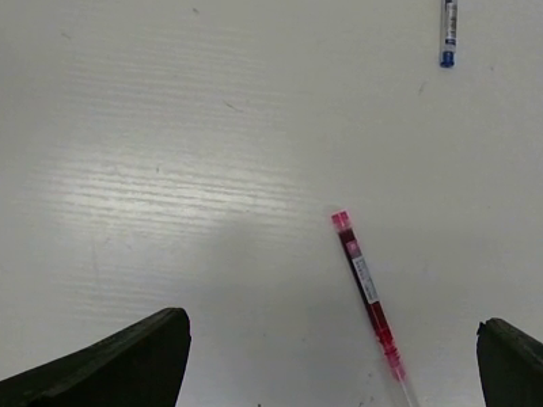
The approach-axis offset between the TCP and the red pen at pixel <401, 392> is 0.07 metres.
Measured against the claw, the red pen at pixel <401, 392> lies right.
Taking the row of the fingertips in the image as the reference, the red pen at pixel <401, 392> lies below it.
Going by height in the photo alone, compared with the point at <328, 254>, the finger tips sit lower.
